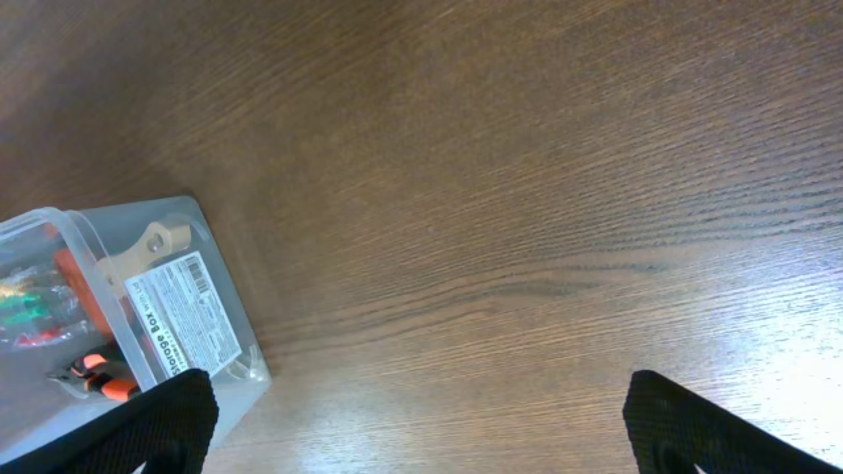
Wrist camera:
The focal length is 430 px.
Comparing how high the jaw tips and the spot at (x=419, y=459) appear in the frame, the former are higher.
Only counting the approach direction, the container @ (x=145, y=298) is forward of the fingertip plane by 0.142 m.
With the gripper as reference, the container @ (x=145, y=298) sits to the left.
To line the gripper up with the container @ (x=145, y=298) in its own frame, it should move 0.163 m left and 0.068 m down.
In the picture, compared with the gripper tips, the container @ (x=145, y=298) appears higher.
